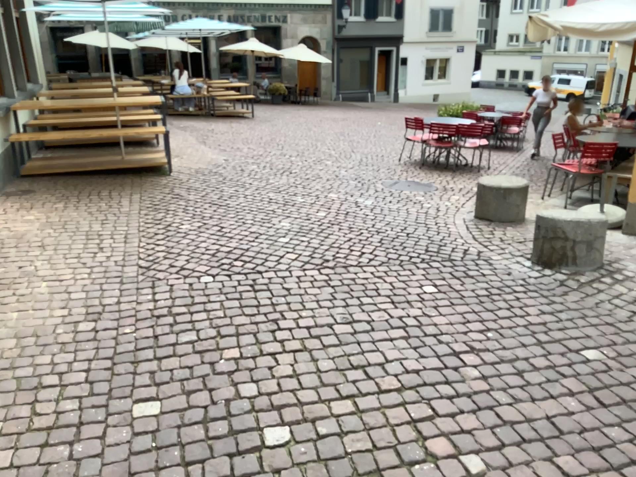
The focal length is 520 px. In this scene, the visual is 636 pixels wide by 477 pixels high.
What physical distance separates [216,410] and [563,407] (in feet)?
5.00

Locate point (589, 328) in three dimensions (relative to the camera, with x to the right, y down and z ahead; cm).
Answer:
(159, 51, 301)

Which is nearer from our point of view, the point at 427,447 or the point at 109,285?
the point at 427,447

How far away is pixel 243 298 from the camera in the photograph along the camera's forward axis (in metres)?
3.33

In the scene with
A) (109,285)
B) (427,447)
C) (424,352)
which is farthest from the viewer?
(109,285)

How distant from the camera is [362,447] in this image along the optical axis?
6.74 ft

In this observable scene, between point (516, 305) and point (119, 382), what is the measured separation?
239 centimetres

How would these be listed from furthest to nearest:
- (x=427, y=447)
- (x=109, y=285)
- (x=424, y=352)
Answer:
(x=109, y=285)
(x=424, y=352)
(x=427, y=447)

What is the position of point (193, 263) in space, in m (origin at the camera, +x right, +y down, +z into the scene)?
(-0.88, 0.18, 3.88)

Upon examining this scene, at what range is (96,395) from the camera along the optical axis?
235 cm

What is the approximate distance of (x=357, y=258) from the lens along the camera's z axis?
410 centimetres

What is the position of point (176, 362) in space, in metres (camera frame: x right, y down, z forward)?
(-0.68, 0.62, 2.61)

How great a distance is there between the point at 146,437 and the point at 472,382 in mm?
1474

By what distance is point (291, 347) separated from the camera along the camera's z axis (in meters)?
2.75

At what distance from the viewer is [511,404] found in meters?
2.32

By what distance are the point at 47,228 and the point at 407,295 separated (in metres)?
3.17

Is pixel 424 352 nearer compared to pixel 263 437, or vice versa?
pixel 263 437

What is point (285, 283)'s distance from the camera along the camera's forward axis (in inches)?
140

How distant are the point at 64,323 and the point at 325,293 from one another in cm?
157

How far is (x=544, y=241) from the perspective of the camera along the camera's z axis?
3971 millimetres

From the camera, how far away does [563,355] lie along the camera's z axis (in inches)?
107

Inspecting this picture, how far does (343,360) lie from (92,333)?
4.56 ft
